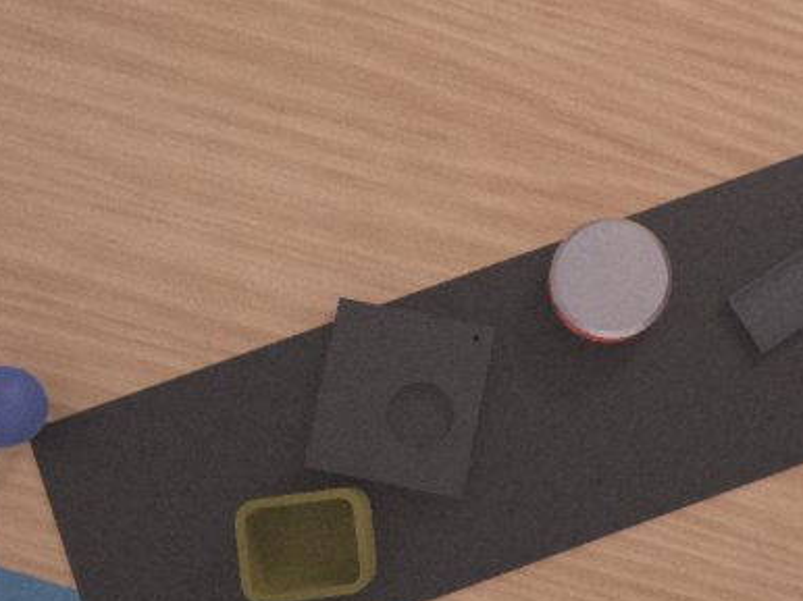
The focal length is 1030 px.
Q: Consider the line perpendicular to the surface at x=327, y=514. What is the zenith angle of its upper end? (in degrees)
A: approximately 0 degrees
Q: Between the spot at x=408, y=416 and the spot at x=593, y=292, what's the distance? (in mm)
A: approximately 157mm
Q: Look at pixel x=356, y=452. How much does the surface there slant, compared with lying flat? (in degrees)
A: approximately 0 degrees
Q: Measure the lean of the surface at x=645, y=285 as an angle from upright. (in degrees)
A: approximately 90 degrees
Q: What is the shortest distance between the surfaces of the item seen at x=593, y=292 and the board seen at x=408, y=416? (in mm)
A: approximately 44mm
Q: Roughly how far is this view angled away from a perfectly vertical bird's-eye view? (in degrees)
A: approximately 10 degrees
